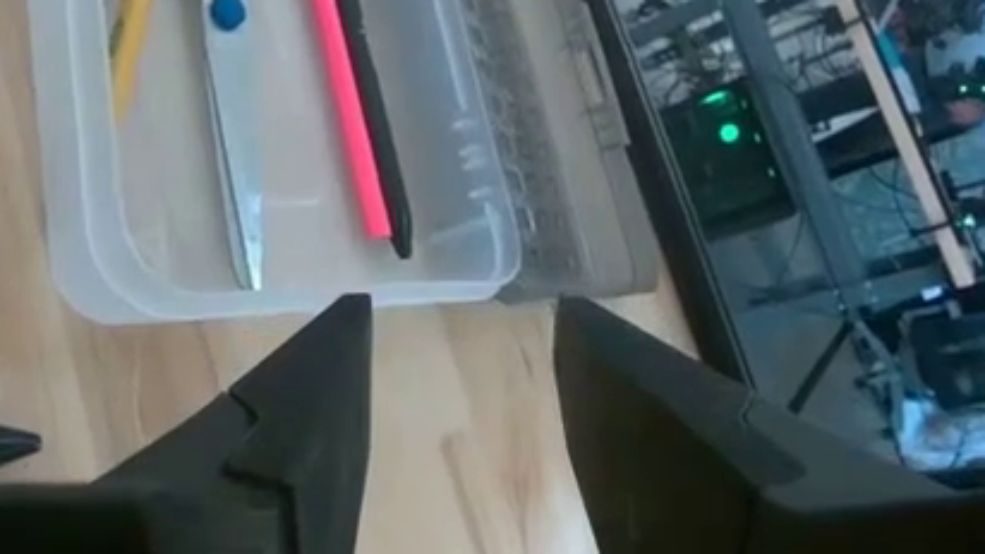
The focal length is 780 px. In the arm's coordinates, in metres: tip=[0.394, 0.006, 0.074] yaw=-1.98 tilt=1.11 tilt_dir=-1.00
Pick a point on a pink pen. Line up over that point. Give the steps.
Pink pen: pixel (336, 41)
Where the gripper would land: (112, 416)
Gap right in the picture ≈ 0.049 m
Gap up in the picture ≈ 0.124 m
Picture right, in the arm's axes = (cos(yaw), sin(yaw)) = (cos(-1.98), sin(-1.98)) = (-0.398, -0.917)
Picture up, in the arm's axes = (-sin(yaw), cos(yaw)) = (0.917, -0.398)
Move = gap right * picture right + gap up * picture up = 0.049 * (-0.398, -0.917) + 0.124 * (0.917, -0.398) = (0.094, -0.094) m
Target = tip + move = (0.394, 0.006) + (0.094, -0.094) = (0.488, -0.088) m
Length of the move = sqrt(0.094^2 + (-0.094)^2) = 0.133 m
Lined up before the move (within 0.02 m)? 0.133 >= 0.02, so no
